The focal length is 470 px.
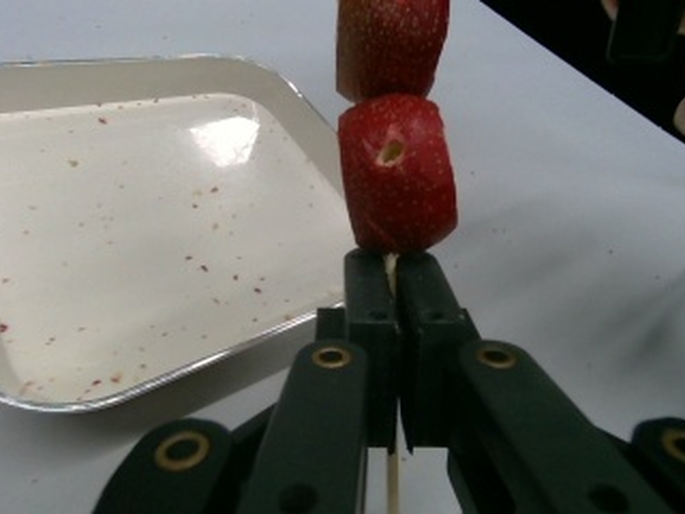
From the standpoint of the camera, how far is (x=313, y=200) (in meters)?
0.20

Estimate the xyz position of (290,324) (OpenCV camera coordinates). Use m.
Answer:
(-0.016, 0.020, 0.141)

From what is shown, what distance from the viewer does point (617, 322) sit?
214mm

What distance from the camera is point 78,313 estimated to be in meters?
0.14

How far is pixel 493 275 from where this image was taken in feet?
0.69

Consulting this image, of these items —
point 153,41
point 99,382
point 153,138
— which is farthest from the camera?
point 153,41

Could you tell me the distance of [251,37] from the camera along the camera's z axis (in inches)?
11.45

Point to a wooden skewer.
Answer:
(392, 485)

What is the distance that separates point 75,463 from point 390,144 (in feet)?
0.36

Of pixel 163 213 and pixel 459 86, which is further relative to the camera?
pixel 459 86

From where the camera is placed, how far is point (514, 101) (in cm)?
34.2

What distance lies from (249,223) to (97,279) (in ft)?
0.19

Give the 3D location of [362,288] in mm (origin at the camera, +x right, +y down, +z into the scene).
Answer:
(4, 6, 87)

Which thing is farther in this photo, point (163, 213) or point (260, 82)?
point (260, 82)

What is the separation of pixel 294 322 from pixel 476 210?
0.445 ft

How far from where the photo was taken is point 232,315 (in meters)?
0.15

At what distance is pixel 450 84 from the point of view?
331 millimetres

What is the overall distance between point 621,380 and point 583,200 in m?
0.12
